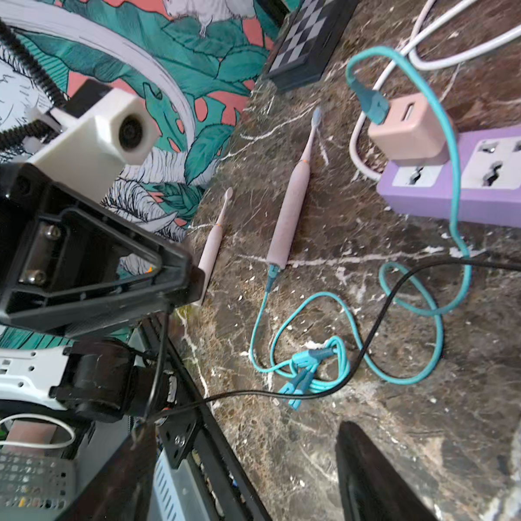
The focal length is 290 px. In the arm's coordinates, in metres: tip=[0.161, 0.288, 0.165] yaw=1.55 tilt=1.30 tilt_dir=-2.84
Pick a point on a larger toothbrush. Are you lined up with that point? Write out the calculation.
Larger toothbrush: pixel (300, 178)
Where the gripper would land, going straight down: (439, 476)
Offset right in the image ≈ -0.035 m
Offset up in the image ≈ 0.288 m
Image right, in the arm's axes = (cos(yaw), sin(yaw)) = (cos(1.55), sin(1.55)) = (0.021, 1.000)
Image up, in the arm's axes = (-sin(yaw), cos(yaw)) = (-1.000, 0.021)
Move = offset right × image right + offset up × image up = -0.035 × (0.021, 1.000) + 0.288 × (-1.000, 0.021) = (-0.289, -0.029) m
Goal = tip + move = (0.161, 0.288) + (-0.289, -0.029) = (-0.128, 0.259) m
Distance to move = √((-0.289)² + (-0.029)²) = 0.290 m
Lined up (within 0.02 m)? 0.290 ≥ 0.02, so no
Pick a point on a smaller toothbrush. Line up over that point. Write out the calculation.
Smaller toothbrush: pixel (216, 235)
Where the gripper would land, going straight down: (439, 476)
Offset right in the image ≈ -0.211 m
Offset up in the image ≈ 0.328 m
Image right, in the arm's axes = (cos(yaw), sin(yaw)) = (cos(1.55), sin(1.55)) = (0.021, 1.000)
Image up, in the arm's axes = (-sin(yaw), cos(yaw)) = (-1.000, 0.021)
Move = offset right × image right + offset up × image up = -0.211 × (0.021, 1.000) + 0.328 × (-1.000, 0.021) = (-0.332, -0.204) m
Goal = tip + move = (0.161, 0.288) + (-0.332, -0.204) = (-0.171, 0.084) m
Distance to move = √((-0.332)² + (-0.204)²) = 0.390 m
Lined up to begin with (within 0.02 m)? 0.390 ≥ 0.02, so no
